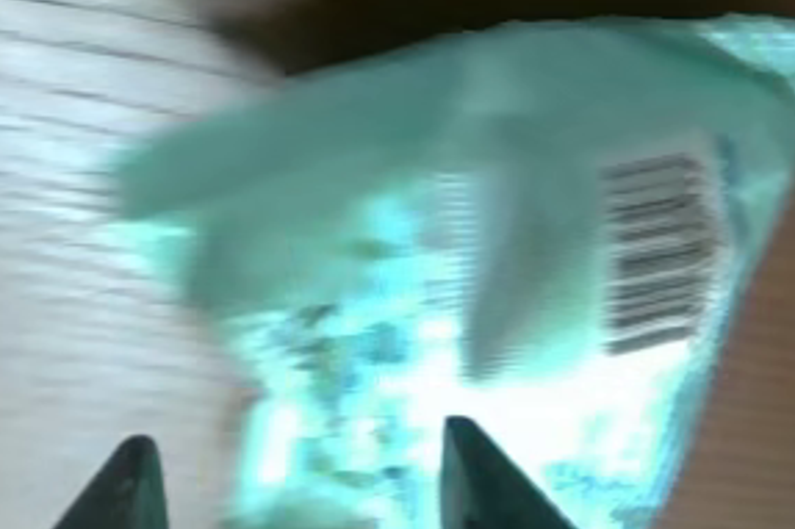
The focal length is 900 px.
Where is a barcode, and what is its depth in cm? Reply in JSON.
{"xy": [663, 222], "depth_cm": 9.8}
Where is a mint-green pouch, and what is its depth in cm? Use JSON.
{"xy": [461, 234], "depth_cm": 9.7}
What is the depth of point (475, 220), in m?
0.097
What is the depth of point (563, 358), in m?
0.101
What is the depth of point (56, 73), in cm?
11.2
